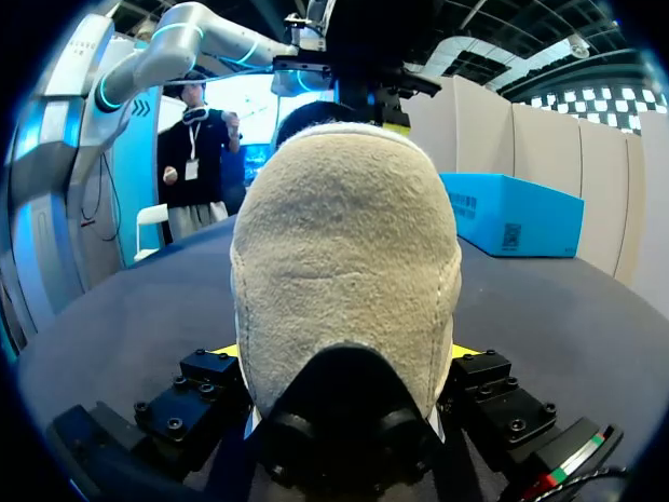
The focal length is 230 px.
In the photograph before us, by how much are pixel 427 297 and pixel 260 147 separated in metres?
2.377

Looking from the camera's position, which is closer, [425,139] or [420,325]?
[420,325]

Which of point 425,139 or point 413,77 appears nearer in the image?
point 413,77

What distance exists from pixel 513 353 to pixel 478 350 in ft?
0.103

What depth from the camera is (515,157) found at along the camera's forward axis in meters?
1.592

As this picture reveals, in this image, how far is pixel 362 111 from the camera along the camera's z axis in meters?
0.125

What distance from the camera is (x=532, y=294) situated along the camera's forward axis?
0.194m

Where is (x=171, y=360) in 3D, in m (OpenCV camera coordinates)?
(-0.122, 0.078, 0.120)

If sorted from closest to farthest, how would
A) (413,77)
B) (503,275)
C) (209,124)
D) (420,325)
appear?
(420,325), (413,77), (503,275), (209,124)

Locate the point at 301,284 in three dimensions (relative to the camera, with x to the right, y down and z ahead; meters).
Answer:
(-0.009, 0.009, 0.059)

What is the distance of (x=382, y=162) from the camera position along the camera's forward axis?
5.9cm

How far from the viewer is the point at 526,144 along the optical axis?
1.447 metres

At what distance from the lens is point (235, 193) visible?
1975 mm

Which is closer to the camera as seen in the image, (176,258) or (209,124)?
(176,258)

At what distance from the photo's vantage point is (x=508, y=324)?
0.152 m

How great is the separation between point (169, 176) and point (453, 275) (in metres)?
1.412

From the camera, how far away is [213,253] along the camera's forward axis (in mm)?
348

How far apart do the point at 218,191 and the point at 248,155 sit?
0.985 metres

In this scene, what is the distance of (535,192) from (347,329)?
43.0cm

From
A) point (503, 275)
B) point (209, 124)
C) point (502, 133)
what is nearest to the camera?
point (503, 275)

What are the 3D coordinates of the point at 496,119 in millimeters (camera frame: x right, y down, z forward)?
(1476, -1247, 1437)

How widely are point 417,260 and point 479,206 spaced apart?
0.396m

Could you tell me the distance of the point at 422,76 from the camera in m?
0.137
